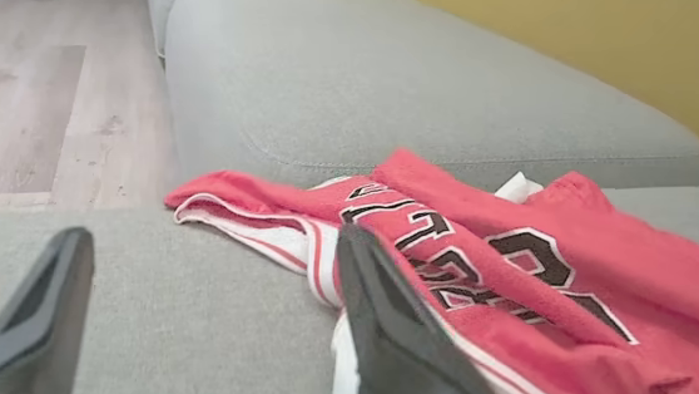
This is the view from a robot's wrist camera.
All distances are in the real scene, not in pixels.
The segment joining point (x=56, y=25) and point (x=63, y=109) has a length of 41.1 inches.
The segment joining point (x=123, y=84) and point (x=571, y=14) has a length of 48.8 inches.
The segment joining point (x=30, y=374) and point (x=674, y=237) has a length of 15.4 inches.
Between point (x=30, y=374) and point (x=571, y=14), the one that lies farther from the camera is point (x=571, y=14).
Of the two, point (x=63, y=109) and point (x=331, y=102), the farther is point (x=63, y=109).
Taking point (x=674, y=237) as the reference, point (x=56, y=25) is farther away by 77.3 inches.
